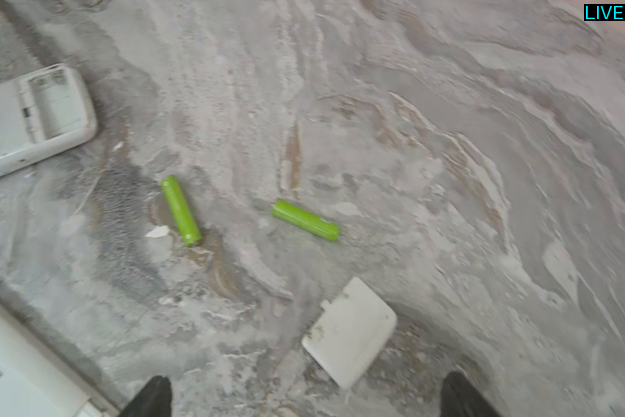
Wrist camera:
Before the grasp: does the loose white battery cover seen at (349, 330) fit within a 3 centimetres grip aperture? no
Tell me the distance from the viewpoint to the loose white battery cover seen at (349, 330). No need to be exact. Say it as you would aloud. twenty-two centimetres
